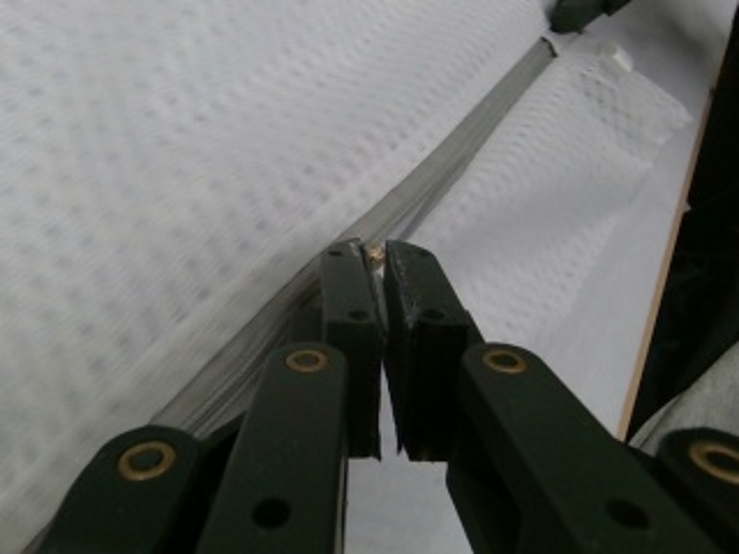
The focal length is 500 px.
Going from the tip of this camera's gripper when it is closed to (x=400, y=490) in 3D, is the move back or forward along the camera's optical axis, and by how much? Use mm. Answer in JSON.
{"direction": "forward", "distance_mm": 27}

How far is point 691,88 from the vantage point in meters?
0.311

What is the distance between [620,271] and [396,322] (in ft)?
0.572

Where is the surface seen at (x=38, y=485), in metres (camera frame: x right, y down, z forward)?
(-0.063, 0.040, 0.089)

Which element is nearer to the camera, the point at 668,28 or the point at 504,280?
the point at 504,280

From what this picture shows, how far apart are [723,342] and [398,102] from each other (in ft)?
0.808

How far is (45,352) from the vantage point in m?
0.099

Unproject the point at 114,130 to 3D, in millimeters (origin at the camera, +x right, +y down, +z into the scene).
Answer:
(-63, -36, 118)

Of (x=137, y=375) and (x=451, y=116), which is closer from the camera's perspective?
(x=137, y=375)

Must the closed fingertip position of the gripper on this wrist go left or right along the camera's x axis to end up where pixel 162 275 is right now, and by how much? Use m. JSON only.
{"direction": "left", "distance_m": 0.049}

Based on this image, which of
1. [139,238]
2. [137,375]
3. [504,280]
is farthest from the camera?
[504,280]

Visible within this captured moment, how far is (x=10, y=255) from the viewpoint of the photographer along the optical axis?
0.326 feet

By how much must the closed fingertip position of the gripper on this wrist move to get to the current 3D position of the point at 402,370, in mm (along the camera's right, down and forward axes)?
(6, 13, -31)

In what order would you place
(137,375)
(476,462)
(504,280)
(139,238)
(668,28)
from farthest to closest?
(668,28) → (504,280) → (139,238) → (137,375) → (476,462)

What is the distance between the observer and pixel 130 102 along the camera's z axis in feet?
0.398

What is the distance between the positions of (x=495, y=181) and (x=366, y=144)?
0.053 m

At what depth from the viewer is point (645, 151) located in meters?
0.250

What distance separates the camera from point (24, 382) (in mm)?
96

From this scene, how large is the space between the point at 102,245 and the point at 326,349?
6.9 cm

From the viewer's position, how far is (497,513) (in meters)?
0.068

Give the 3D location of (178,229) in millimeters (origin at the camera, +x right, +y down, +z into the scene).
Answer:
(-47, -12, 120)

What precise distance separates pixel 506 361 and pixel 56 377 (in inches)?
3.51

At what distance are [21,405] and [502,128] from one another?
0.181 metres

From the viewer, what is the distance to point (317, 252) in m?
0.134

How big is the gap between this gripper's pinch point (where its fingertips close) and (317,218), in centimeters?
3.3

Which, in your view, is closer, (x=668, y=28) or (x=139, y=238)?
(x=139, y=238)

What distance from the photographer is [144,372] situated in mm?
95
